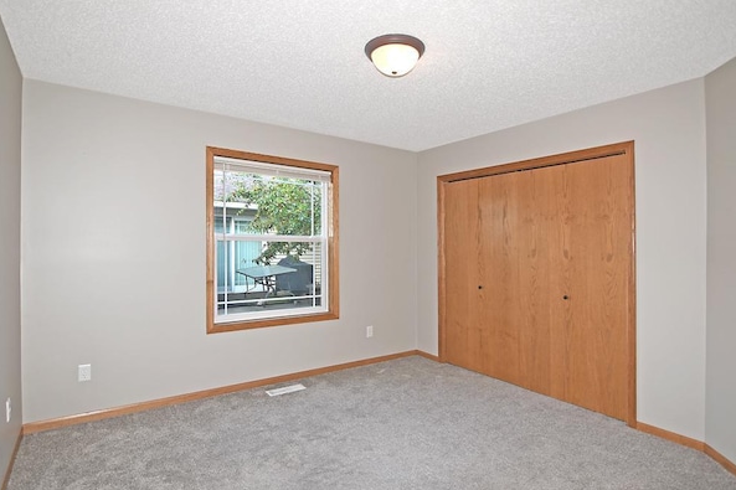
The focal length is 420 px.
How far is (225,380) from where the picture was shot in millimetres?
3643

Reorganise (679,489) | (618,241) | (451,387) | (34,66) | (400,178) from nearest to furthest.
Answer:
(679,489), (34,66), (618,241), (451,387), (400,178)

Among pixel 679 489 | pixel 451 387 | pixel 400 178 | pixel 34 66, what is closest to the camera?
pixel 679 489

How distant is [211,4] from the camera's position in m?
1.99

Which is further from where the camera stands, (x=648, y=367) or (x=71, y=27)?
(x=648, y=367)

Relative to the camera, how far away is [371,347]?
15.1ft

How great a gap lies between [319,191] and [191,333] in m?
1.86

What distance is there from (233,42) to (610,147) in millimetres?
2723

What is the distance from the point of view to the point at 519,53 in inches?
97.8

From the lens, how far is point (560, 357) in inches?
140

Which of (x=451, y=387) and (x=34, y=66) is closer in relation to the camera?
(x=34, y=66)

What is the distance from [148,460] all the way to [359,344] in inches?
93.9

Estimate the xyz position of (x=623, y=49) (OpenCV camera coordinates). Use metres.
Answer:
(1.44, -1.10, 2.39)

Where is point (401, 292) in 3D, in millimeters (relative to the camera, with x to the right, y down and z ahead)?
(388, 549, 4869)

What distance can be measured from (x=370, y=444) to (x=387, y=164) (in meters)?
3.03

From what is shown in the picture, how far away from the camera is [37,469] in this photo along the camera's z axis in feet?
7.73

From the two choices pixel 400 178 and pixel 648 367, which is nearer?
pixel 648 367

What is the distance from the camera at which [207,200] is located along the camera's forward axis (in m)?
3.58

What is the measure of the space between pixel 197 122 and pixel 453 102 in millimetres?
2102

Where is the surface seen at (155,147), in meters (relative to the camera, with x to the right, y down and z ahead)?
(-1.68, -0.77, 3.35)

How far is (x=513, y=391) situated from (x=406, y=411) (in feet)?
3.58

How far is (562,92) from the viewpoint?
10.0 ft

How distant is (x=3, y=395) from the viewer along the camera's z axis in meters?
2.19
